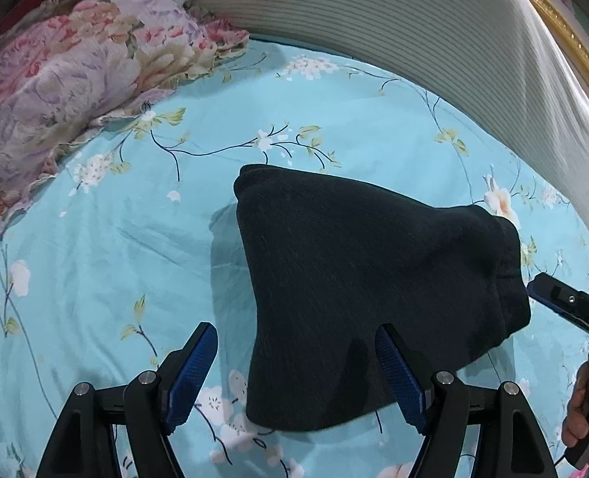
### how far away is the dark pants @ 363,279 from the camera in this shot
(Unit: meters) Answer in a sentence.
In camera coordinates, the dark pants @ 363,279 has a depth of 0.138 m.

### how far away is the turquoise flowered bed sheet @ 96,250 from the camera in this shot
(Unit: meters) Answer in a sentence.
In camera coordinates, the turquoise flowered bed sheet @ 96,250 has a depth of 0.167 m.

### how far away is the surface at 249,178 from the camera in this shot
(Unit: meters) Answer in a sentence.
In camera coordinates, the surface at 249,178 has a depth of 0.158 m.

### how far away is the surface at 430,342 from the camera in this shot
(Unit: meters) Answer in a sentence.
In camera coordinates, the surface at 430,342 has a depth of 0.140 m.

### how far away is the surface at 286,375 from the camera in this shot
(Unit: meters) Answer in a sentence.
In camera coordinates, the surface at 286,375 has a depth of 0.110 m.

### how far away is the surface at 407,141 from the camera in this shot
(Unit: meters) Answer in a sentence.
In camera coordinates, the surface at 407,141 has a depth of 0.297 m.

